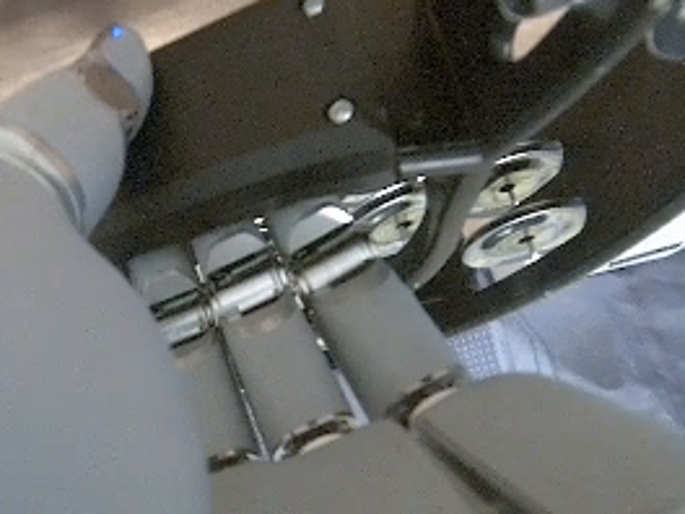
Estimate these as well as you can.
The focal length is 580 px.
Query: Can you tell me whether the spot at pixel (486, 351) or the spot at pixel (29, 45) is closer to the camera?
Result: The spot at pixel (29, 45).
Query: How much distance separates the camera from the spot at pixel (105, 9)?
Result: 18.4 cm.
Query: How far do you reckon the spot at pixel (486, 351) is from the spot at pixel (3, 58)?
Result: 49.8 cm.
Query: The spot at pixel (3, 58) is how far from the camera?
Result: 18.2 cm.
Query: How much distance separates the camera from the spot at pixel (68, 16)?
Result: 18.0 cm.
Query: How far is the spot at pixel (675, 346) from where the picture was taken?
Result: 60.6 cm.
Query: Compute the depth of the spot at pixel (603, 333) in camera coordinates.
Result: 60.4 cm.
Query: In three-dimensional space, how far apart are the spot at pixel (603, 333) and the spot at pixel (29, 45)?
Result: 54.4 cm.
